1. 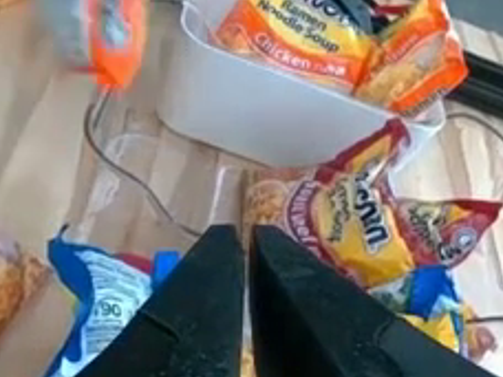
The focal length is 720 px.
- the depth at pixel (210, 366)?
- around 0.066 meters
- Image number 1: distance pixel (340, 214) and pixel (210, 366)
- around 0.342 meters
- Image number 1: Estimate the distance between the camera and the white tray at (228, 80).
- around 0.476 meters
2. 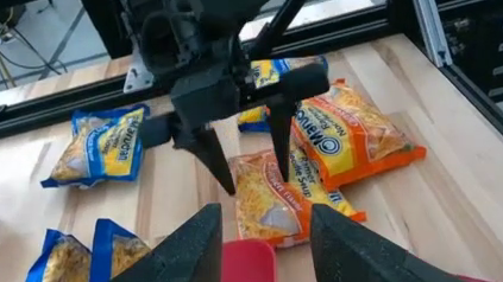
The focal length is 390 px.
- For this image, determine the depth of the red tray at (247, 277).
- around 0.322 meters
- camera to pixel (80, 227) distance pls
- around 0.438 meters
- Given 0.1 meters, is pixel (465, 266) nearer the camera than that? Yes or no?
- no
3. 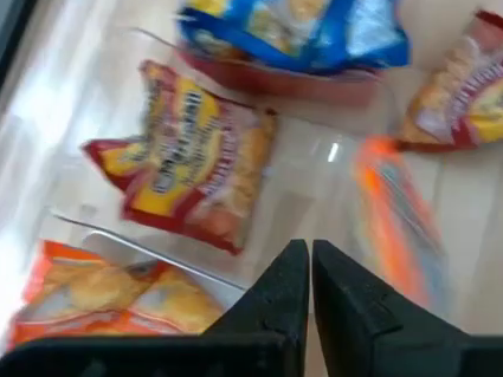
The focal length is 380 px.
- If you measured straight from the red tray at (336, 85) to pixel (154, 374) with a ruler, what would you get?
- around 0.314 meters
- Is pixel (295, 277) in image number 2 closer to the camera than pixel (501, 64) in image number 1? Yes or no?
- yes
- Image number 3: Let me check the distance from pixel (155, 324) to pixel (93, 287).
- around 0.058 meters
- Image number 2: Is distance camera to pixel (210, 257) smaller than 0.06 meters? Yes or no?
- no
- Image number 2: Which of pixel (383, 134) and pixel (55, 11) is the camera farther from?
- pixel (55, 11)
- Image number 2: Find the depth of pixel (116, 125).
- around 0.527 meters
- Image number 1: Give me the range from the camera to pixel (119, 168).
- around 0.466 meters
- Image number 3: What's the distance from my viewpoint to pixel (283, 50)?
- around 0.299 meters
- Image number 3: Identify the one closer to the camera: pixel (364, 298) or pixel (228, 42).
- pixel (364, 298)
